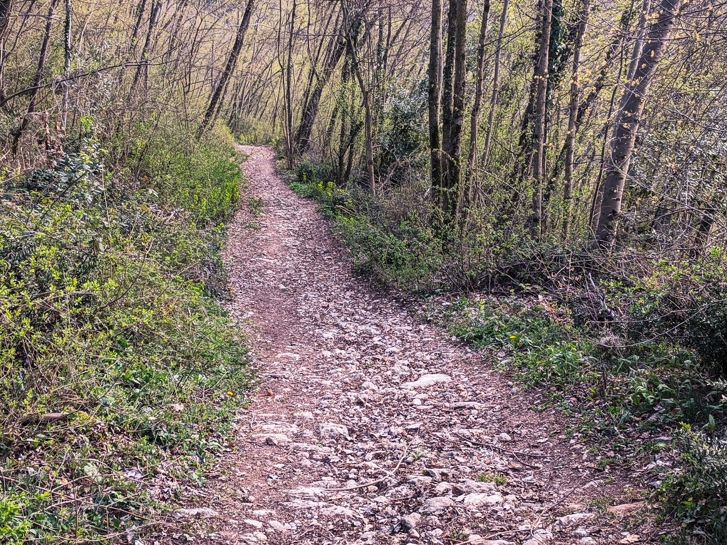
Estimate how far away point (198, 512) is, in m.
3.805
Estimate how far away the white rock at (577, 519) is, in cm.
361.1
